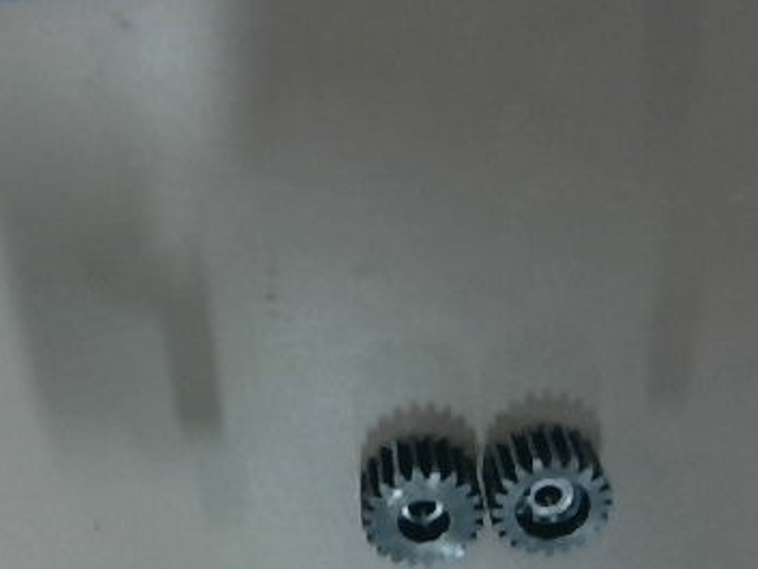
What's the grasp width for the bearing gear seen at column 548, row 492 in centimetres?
2.1
